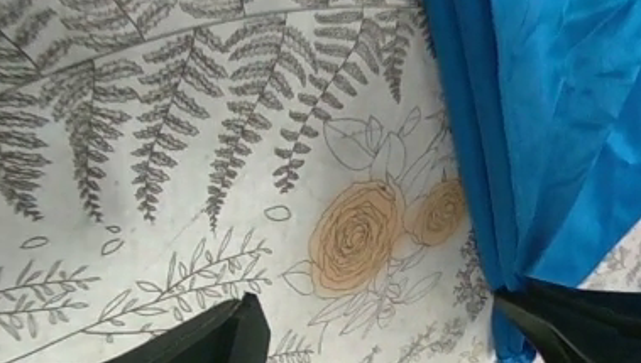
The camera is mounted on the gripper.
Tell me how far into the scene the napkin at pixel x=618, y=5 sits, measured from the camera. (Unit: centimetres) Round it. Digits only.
26

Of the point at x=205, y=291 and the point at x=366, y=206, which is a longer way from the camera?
point at x=366, y=206

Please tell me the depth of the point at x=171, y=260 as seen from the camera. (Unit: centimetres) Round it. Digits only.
19

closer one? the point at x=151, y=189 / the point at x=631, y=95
point at x=151, y=189

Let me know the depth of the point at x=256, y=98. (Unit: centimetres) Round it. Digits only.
19

